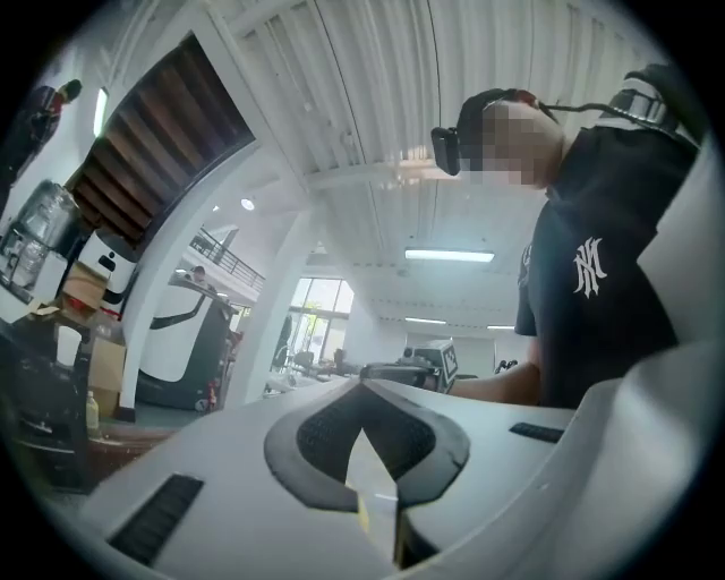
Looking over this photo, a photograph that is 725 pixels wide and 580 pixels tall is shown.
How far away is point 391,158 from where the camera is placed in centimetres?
136.4

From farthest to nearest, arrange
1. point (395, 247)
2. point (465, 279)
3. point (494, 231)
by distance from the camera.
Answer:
point (465, 279)
point (395, 247)
point (494, 231)

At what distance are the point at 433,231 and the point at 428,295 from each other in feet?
6.650

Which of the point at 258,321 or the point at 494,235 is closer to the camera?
the point at 258,321

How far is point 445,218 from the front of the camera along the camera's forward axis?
1.873 meters

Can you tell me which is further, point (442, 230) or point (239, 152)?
point (442, 230)

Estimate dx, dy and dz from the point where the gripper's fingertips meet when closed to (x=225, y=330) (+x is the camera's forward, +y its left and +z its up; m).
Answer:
(1.170, 1.239, -0.285)

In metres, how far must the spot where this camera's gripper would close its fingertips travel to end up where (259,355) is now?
1.446

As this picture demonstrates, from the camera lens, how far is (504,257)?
86.12 inches

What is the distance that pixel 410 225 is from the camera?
2.121 meters

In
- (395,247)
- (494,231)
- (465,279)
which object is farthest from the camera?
(465,279)

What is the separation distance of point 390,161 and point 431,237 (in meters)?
1.179

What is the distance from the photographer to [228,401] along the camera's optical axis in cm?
104.6

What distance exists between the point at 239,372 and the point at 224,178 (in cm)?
152.9

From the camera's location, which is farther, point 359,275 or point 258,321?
point 359,275

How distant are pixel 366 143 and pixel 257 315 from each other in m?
1.815

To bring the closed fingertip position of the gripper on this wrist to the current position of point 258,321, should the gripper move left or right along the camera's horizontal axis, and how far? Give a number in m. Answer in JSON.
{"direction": "left", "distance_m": 0.892}

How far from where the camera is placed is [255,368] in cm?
115.8

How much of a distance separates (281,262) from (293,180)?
32.71 inches

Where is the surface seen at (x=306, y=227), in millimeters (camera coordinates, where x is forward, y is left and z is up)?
(1708, 607, 695)

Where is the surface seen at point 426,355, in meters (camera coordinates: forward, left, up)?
(0.292, -0.114, -0.114)

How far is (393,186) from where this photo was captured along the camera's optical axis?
1.651 m

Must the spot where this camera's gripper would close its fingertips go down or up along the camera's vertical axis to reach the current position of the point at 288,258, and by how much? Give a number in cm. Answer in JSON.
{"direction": "up", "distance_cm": 37.6}

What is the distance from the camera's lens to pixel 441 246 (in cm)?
234.8

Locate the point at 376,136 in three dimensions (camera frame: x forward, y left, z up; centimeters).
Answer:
(119.8, -11.4, 137.1)

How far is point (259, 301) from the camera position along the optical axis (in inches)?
54.85

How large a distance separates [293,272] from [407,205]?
1.458m
